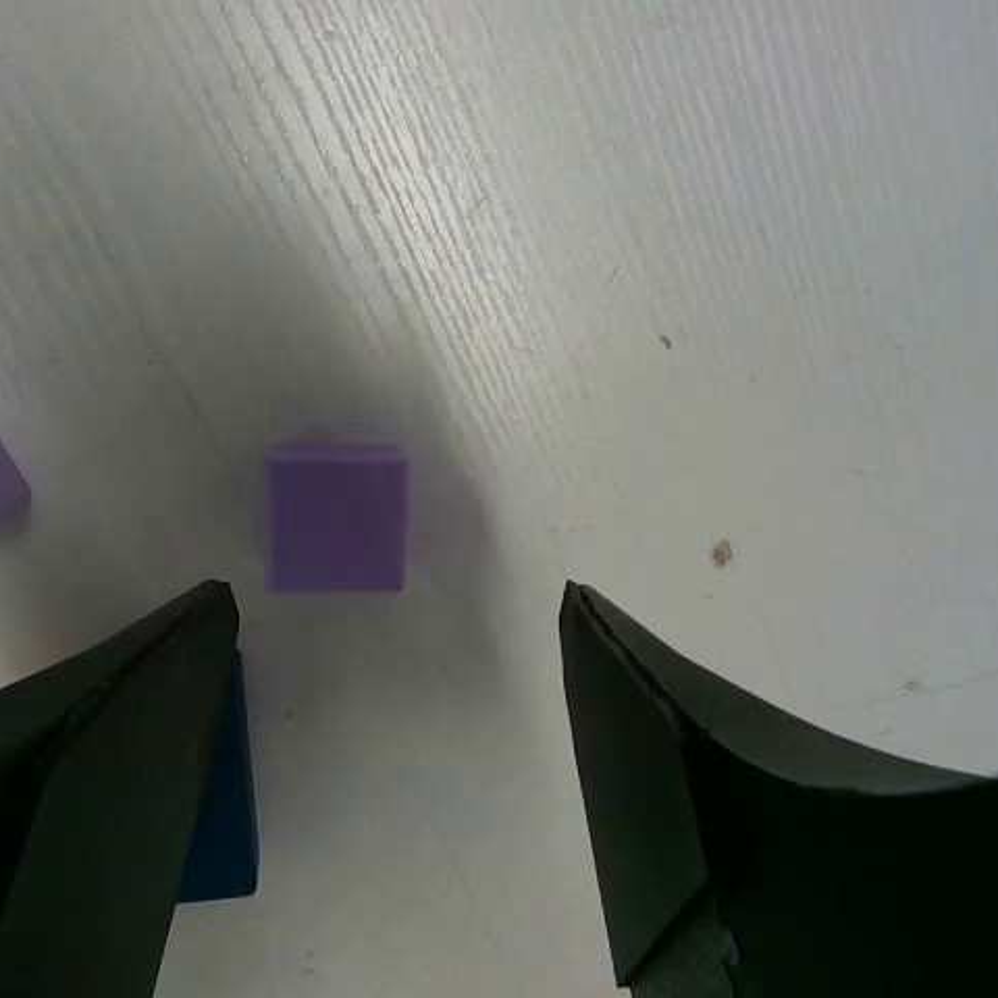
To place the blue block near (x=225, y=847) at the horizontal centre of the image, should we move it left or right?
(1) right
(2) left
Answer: 1
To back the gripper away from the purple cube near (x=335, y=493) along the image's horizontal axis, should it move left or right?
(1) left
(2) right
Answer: 2
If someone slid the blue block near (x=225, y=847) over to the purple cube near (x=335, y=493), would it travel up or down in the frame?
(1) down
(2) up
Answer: 2
